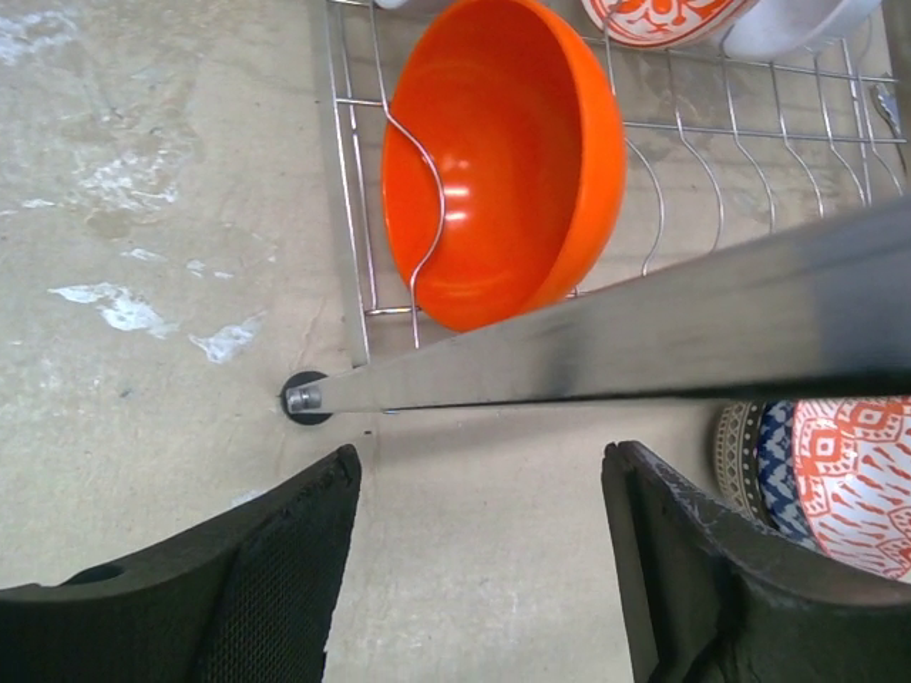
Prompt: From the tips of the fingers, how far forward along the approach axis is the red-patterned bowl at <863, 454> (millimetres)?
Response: approximately 83 millimetres

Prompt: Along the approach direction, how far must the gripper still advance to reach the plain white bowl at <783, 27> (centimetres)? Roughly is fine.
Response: approximately 27 centimetres

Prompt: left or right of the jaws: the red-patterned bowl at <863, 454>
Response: right

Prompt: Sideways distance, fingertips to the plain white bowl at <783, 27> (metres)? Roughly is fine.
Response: 0.15 metres to the right

